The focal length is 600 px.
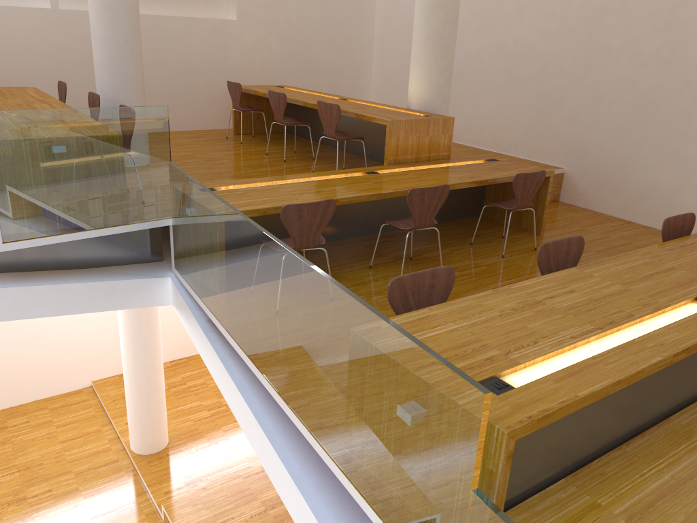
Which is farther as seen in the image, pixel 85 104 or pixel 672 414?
pixel 85 104

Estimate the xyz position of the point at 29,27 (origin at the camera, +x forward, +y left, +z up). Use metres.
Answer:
(6.53, 3.45, 2.53)

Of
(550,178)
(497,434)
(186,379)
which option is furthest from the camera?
(186,379)

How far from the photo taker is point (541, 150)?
6.94 metres

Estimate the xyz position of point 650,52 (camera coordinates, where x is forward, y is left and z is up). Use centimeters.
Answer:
(574, -287, 199)

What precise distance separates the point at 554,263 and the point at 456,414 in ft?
5.58

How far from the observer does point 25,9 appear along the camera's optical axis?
646cm

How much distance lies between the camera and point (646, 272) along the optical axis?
3.03 meters

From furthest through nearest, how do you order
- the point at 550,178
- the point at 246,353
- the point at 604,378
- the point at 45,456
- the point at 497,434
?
1. the point at 45,456
2. the point at 550,178
3. the point at 246,353
4. the point at 604,378
5. the point at 497,434

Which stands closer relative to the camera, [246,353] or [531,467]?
[531,467]

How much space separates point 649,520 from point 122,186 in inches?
136

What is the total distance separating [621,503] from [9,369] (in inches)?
300

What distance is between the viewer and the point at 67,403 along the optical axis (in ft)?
25.7

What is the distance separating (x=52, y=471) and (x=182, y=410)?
5.28 ft

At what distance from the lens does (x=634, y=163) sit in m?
6.05

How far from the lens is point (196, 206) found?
3696mm

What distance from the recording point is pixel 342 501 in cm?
269

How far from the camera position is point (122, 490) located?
6423 mm

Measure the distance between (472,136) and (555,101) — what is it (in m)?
1.30

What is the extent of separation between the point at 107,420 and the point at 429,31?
591 cm

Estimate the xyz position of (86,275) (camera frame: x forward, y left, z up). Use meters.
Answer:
(4.11, 1.79, -0.10)

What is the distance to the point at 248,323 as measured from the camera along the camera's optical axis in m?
3.16
